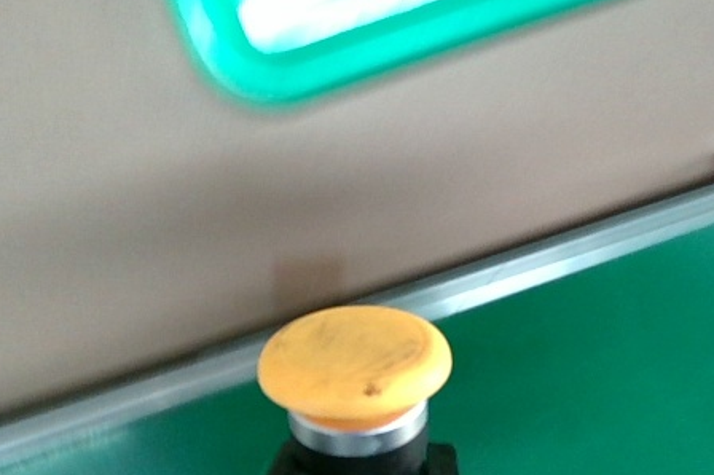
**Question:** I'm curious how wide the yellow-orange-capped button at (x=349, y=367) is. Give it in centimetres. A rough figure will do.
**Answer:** That'd be about 4 centimetres.

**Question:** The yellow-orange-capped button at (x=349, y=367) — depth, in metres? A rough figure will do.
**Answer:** Roughly 0.13 metres from the viewpoint.

